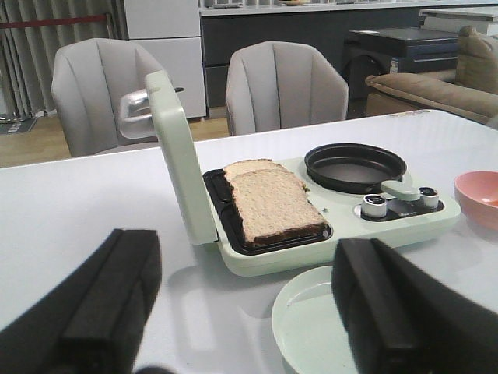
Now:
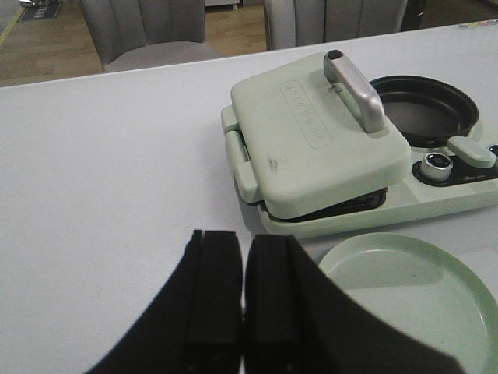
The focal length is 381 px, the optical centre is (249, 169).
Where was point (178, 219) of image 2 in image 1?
hidden
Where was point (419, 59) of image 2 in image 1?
[360, 138]
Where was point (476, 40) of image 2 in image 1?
[406, 123]
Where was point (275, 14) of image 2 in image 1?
[236, 112]
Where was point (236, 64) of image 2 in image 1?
[201, 146]
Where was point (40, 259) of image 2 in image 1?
[4, 315]
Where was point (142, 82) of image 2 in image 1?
[113, 164]
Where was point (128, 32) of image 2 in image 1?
[101, 134]
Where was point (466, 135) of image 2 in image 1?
[398, 183]
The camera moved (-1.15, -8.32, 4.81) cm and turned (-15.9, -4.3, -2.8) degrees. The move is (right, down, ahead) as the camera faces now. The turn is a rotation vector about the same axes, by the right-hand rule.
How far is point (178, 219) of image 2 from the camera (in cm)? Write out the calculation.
In image 1: hidden, so can't triangulate
Depth by eye ≈ 50.5 cm
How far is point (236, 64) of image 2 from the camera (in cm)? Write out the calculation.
In image 1: (201, 146)
Lens distortion: small
With the camera's turn undone = (201, 146) rotated by (15.9, 4.3, 2.8) degrees = (232, 34)
Disparity in y = 34 - 64 = -30 px
Pixels from centre = 34 - 169 = -135 px
Depth = (focal length × move down - pixels from centre × move ahead) / disparity = (381 × (-8.32) - (-135) × 4.81) / (-30) = (-3169.92 - (-649.35)) / (-30) = -2520.57 / (-30) = 84.0 cm
